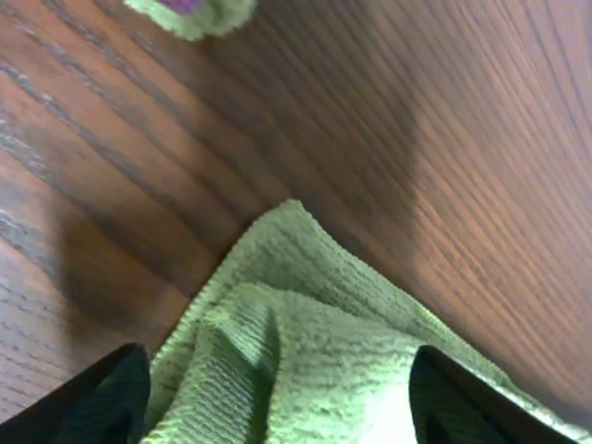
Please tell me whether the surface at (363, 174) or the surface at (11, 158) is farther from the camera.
Seen from the camera, of the surface at (363, 174) and the surface at (11, 158) the further one is the surface at (363, 174).
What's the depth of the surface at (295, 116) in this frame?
In this image, the depth of the surface at (295, 116) is roughly 0.134 meters.
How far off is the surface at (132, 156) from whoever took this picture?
The camera sees the surface at (132, 156) at a depth of 0.110 meters.
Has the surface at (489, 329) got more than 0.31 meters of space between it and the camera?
No.
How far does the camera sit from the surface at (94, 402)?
The distance between the lens and the surface at (94, 402) is 0.068 meters.
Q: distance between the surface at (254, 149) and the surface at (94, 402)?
The direct distance between the surface at (254, 149) and the surface at (94, 402) works out to 0.085 meters.
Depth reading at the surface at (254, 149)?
The estimated depth of the surface at (254, 149) from the camera is 0.129 meters.
